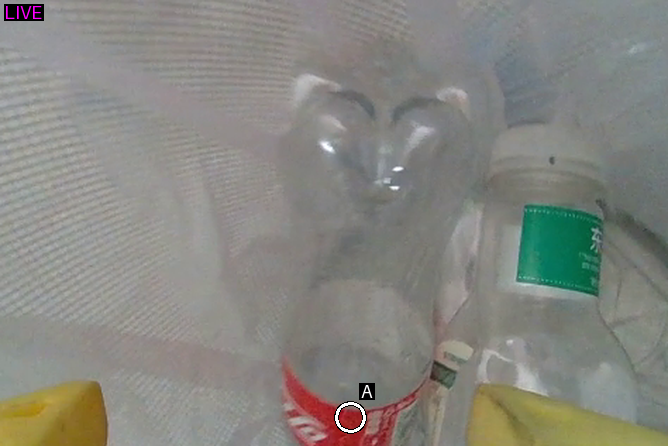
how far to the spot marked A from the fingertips 4.9 in
